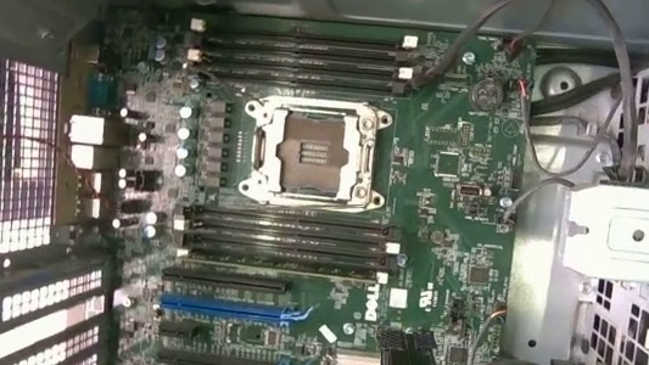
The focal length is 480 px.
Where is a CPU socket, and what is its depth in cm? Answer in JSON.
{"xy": [313, 146], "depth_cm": 33.3}
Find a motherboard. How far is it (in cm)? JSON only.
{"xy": [313, 198], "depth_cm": 33.4}
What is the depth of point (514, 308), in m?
0.35
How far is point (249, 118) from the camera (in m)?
0.34
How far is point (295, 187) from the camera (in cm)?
33.6
